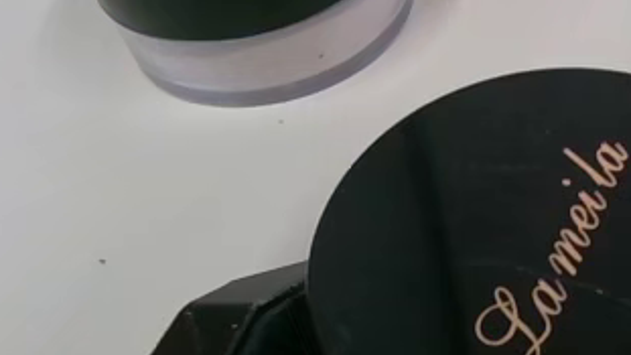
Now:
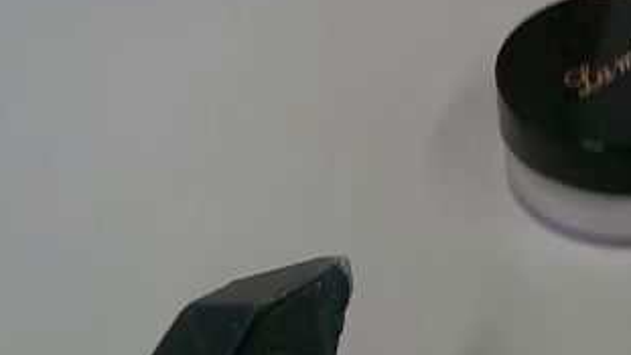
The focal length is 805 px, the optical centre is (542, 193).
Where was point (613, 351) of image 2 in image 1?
[235, 218]
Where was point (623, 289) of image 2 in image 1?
[258, 147]
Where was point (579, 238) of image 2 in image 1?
[213, 98]
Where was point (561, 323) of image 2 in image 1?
[180, 197]
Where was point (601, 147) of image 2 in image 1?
out of view
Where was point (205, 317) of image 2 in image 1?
on the gripper
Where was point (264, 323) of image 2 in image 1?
on the gripper
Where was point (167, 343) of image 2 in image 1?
on the gripper
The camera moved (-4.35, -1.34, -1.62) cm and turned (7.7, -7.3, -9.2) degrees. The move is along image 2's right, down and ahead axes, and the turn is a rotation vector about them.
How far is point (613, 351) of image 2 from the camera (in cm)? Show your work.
In image 1: (235, 218)
Lens distortion: small
Without the rotation = (235, 218) rotated by (-7.7, 7.3, 9.2) degrees = (337, 284)
Parallax in x = 337 − 613 = -276 px
Pixels from centre = 337 − 542 = -205 px
Depth = (focal length × move right − pixels from centre × move ahead) / parallax = (805 × (-4.35) − (-205) × (-1.62)) / (-276) = (-3501.75 − 332.1) / (-276) = -3833.85 / (-276) = 13.9 cm
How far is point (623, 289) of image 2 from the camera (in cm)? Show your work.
In image 1: (258, 147)
Lens distortion: small
Without the rotation = (258, 147) rotated by (-7.7, 7.3, 9.2) degrees = (371, 220)
Parallax in x = 371 − 623 = -252 px
Pixels from centre = 371 − 542 = -171 px
Depth = (focal length × move right − pixels from centre × move ahead) / parallax = (805 × (-4.35) − (-171) × (-1.62)) / (-252) = (-3501.75 − 277.02) / (-252) = -3778.77 / (-252) = 15.0 cm
